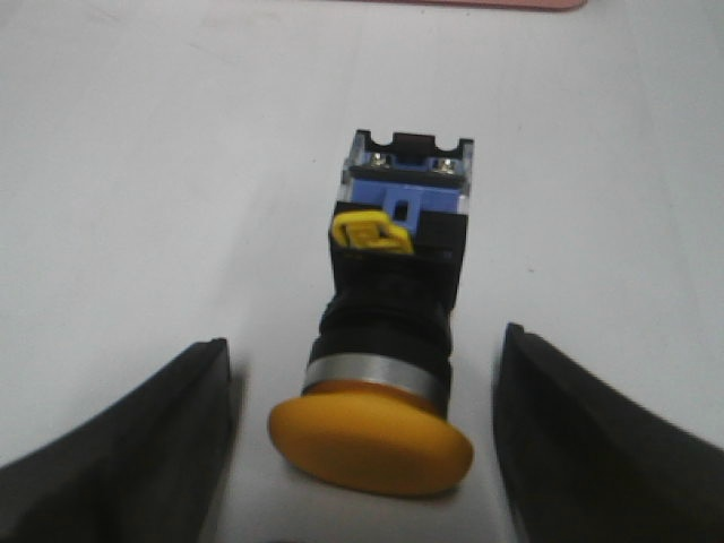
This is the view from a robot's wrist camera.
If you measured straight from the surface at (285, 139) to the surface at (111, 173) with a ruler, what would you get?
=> It comes to 0.056 meters.
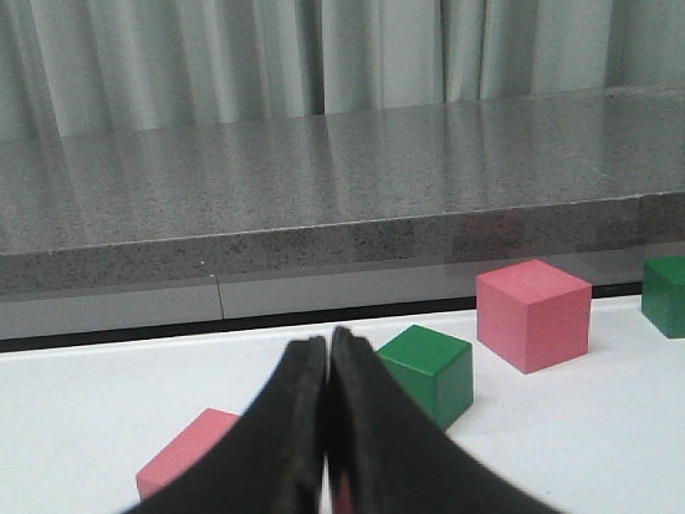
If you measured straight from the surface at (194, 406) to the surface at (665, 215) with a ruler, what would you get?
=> It comes to 0.420 meters.
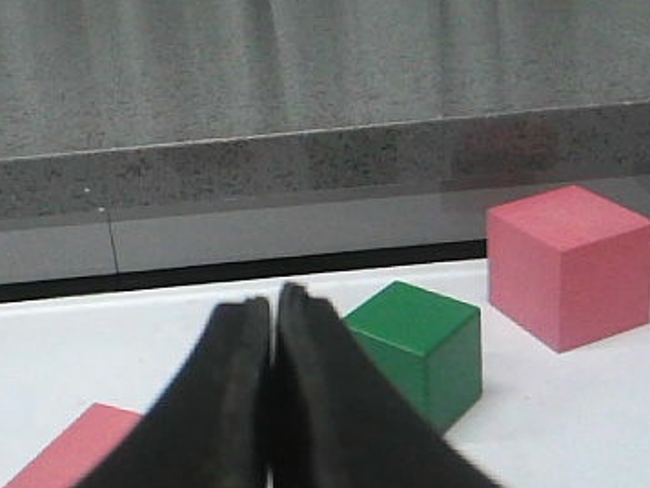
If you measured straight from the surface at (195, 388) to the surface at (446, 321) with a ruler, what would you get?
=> It comes to 0.335 meters.
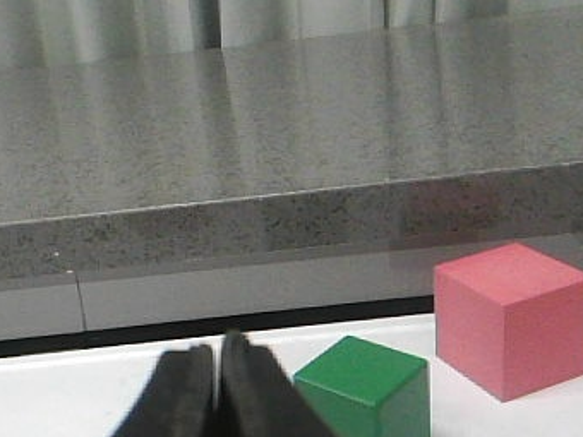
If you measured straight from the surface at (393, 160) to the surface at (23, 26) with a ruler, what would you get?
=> It comes to 0.704 meters.
